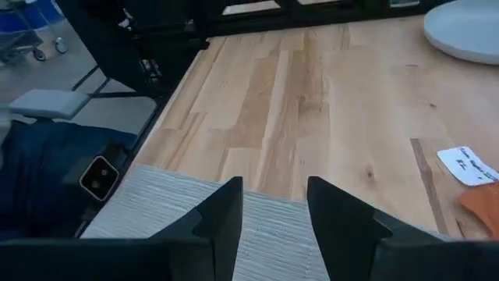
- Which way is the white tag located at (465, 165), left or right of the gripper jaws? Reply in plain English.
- Horizontally, the white tag located at (465, 165) is offset from the gripper to the right.
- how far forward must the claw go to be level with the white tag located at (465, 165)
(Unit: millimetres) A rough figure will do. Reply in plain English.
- The white tag located at (465, 165) lies ahead of the gripper tips, along the gripper axis, by 142 mm.
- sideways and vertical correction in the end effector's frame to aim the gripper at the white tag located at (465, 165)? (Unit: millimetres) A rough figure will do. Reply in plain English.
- Aligning the claw with the white tag located at (465, 165) in gripper coordinates takes 213 mm right and 58 mm down.
